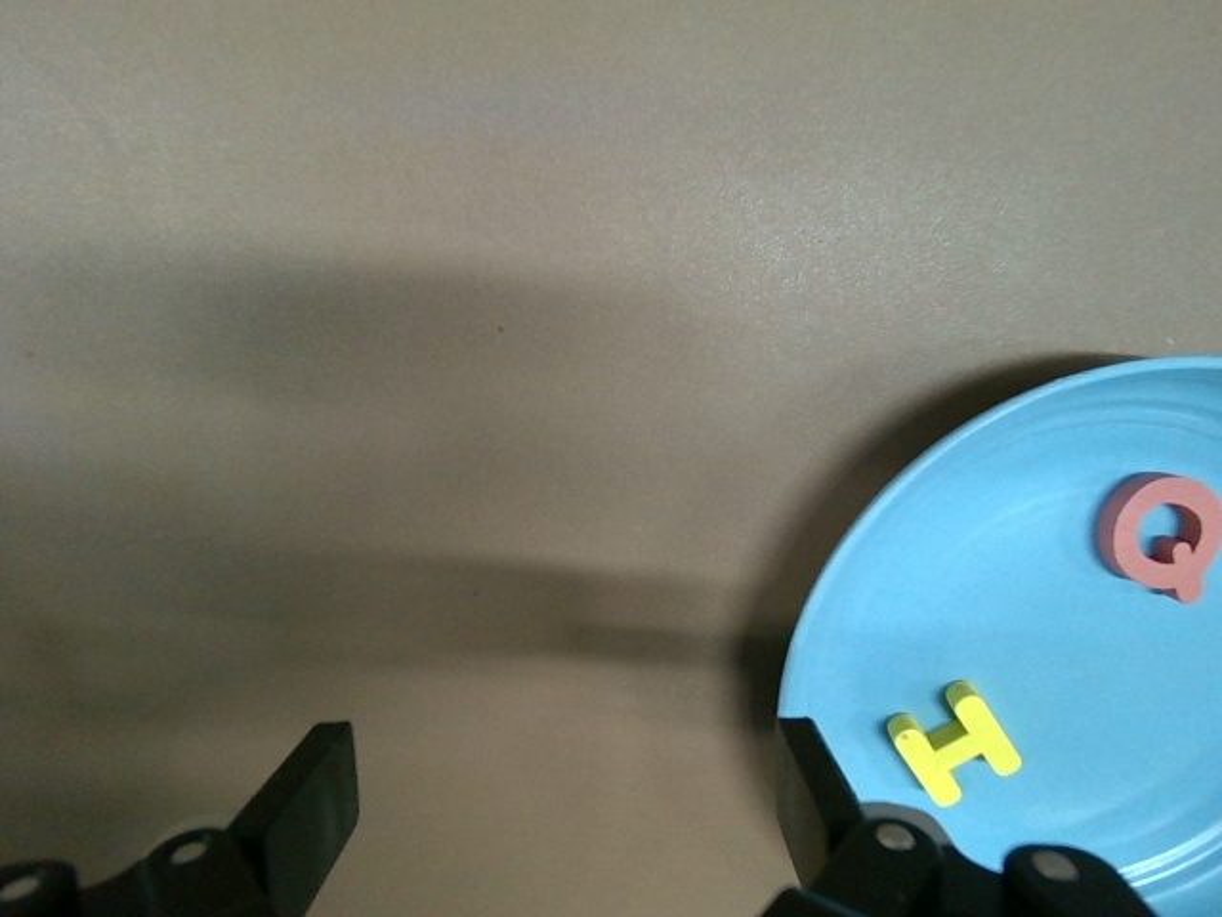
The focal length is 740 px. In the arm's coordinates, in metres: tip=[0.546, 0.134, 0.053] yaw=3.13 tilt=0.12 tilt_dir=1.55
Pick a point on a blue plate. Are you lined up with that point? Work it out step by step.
Blue plate: at (974, 577)
Going straight down, the gripper lands at: (577, 619)
Error right in the image ≈ 0.116 m
Error up in the image ≈ 0.012 m
Image right, in the arm's axes = (cos(yaw), sin(yaw)) = (cos(3.13), sin(3.13)) = (-1.000, 0.012)
Image up, in the arm's axes = (-sin(yaw), cos(yaw)) = (-0.012, -1.000)
Move = error right × image right + error up × image up = 0.116 × (-1.000, 0.012) + 0.012 × (-0.012, -1.000) = (-0.116, -0.011) m
Target = tip + move = (0.546, 0.134) + (-0.116, -0.011) = (0.430, 0.123) m
Distance to move = √((-0.116)² + (-0.011)²) = 0.117 m
Lined up (within 0.02 m)? 0.117 ≥ 0.02, so no
